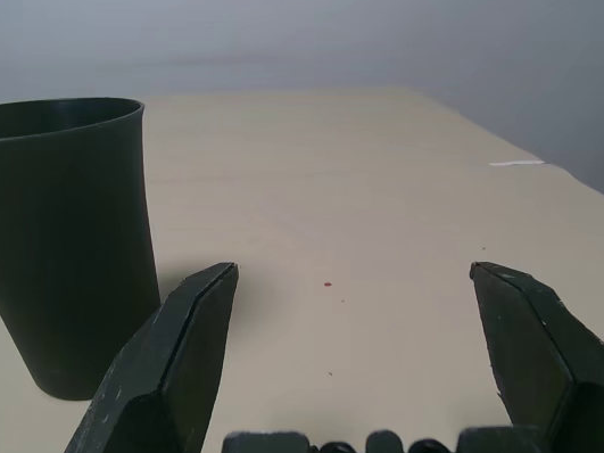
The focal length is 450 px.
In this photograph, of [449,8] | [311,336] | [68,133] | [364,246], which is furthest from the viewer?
[449,8]

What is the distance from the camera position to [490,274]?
4.35 inches

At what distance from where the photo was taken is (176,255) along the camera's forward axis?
0.31 metres

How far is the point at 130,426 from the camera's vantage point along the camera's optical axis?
7.5 cm

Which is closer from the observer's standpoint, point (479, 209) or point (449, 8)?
point (479, 209)

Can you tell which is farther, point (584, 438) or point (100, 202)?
point (100, 202)

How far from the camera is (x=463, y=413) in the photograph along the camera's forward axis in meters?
0.18

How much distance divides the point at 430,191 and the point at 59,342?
12.92 inches

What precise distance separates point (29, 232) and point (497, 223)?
313mm

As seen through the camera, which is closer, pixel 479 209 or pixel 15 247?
pixel 15 247

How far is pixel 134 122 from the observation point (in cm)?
17.0

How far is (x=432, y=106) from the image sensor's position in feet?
2.65

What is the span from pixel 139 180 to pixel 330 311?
0.12 metres

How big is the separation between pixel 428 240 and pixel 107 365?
0.23 m

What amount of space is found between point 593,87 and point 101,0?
1.13 m

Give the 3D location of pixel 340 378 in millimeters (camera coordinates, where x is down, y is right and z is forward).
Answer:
(69, 18, 201)

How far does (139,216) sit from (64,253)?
0.04 m

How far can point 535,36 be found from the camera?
102.6cm

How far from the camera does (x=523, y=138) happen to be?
1136 mm

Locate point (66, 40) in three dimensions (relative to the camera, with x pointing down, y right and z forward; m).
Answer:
(-0.376, -0.476, 0.920)

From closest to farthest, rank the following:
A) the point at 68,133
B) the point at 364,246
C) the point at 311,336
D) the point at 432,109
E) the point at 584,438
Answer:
the point at 584,438 < the point at 68,133 < the point at 311,336 < the point at 364,246 < the point at 432,109

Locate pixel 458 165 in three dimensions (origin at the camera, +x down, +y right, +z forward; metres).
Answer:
(-0.066, 0.171, 0.485)

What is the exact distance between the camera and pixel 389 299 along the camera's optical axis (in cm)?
25.7
